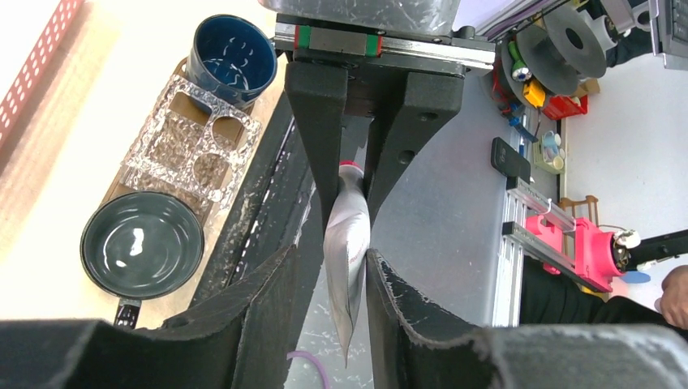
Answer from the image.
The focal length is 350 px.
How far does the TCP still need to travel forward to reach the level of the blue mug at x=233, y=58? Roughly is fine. Roughly 328 mm ahead of the tips.
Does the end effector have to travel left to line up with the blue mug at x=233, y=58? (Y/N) Y
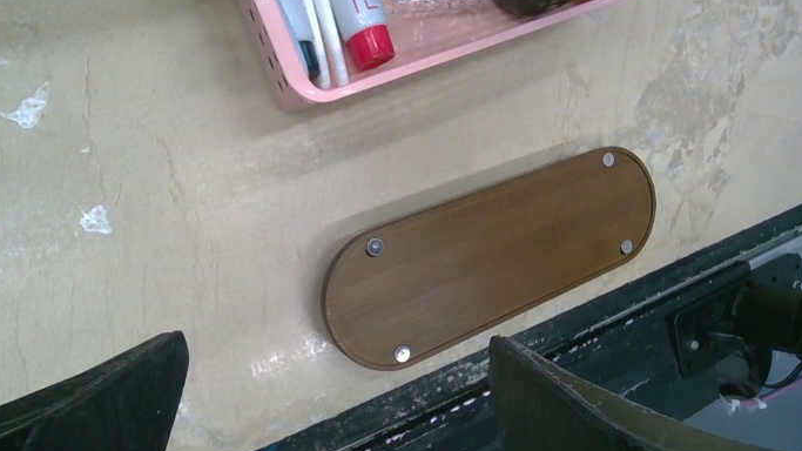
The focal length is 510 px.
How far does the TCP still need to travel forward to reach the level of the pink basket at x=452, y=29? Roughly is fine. Roughly 302 mm ahead of the tips.
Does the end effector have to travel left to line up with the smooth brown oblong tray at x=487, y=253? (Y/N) N
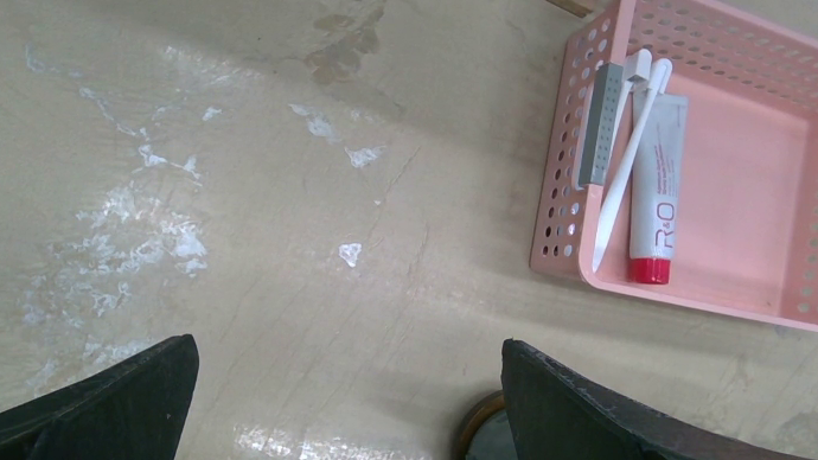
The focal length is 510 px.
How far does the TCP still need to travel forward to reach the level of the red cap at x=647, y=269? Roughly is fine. Roughly 185 mm ahead of the tips.
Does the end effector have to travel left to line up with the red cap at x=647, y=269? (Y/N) N
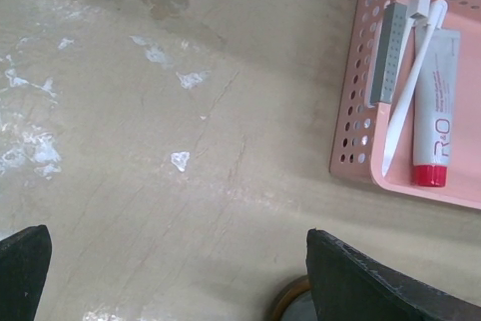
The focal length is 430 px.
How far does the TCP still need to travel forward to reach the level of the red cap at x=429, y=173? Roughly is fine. Roughly 185 mm ahead of the tips.
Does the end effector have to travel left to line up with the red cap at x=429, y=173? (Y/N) N
